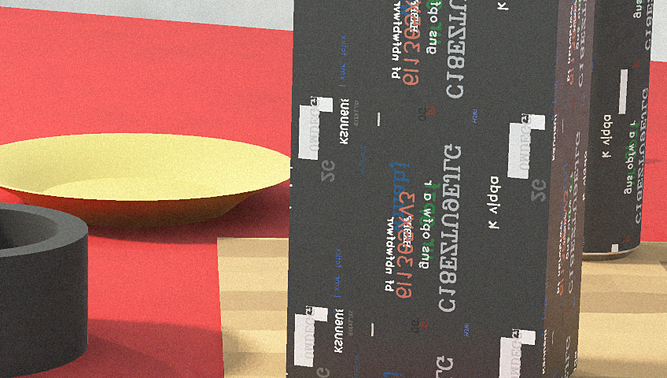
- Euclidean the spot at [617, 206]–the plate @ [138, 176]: 284 mm
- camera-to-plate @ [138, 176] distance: 1212 mm
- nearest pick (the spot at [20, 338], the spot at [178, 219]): the spot at [20, 338]
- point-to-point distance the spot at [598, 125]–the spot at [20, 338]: 313 mm
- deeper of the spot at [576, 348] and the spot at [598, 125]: the spot at [598, 125]
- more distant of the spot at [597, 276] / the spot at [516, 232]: the spot at [597, 276]
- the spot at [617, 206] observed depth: 1056 mm
